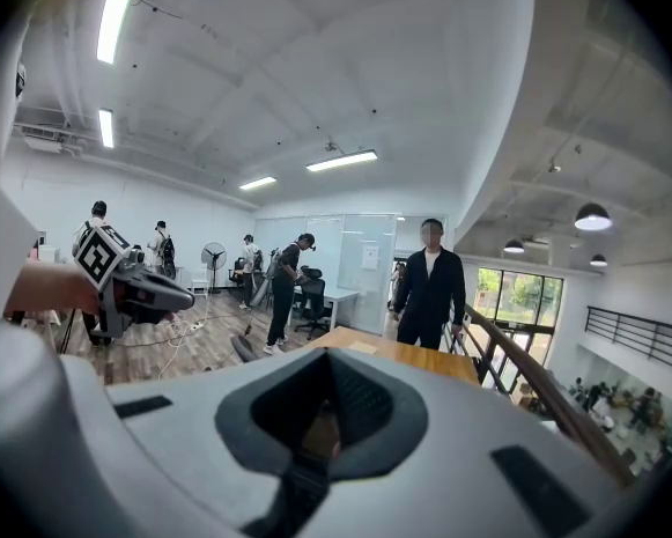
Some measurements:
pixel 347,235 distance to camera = 3.74 metres
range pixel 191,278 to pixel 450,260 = 5.62 metres
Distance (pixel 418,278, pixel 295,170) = 4.16 metres
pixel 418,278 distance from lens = 1.43 metres
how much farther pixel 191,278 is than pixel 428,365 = 3.06 metres
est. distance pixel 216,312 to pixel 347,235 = 3.17 metres
